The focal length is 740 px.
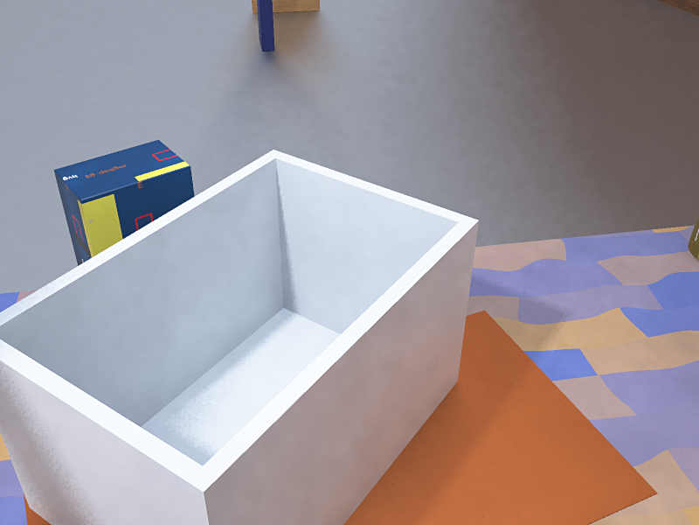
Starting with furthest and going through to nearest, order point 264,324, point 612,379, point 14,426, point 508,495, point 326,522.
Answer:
point 264,324, point 612,379, point 508,495, point 326,522, point 14,426

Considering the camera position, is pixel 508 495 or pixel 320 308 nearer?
pixel 508 495

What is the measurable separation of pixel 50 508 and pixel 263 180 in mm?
302

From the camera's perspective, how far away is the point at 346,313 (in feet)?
2.26

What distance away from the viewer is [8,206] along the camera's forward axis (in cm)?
215.4

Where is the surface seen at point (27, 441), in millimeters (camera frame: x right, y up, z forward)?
(-208, -115, 479)

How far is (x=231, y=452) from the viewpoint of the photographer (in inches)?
15.00

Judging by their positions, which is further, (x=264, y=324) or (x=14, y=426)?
(x=264, y=324)

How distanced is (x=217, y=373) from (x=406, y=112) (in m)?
2.16

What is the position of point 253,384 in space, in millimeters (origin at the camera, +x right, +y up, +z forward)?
(-84, -107, 653)

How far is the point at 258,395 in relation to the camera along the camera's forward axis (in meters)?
0.64

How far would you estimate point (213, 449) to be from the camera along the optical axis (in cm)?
59.4

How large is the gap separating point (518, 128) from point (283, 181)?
6.891 feet

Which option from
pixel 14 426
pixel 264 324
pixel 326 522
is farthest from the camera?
pixel 264 324

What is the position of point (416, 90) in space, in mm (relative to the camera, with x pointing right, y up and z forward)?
(258, 664, 2867)

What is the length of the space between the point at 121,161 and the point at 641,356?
1.666ft

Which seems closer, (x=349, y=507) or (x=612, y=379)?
(x=349, y=507)

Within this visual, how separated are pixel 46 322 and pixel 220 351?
0.20 m

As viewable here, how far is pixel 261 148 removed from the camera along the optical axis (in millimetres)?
2463

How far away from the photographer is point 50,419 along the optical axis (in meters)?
0.43

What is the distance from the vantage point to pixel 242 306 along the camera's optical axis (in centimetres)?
67.7

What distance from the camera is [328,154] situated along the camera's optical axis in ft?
7.98

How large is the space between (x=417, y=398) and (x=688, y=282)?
0.38 meters
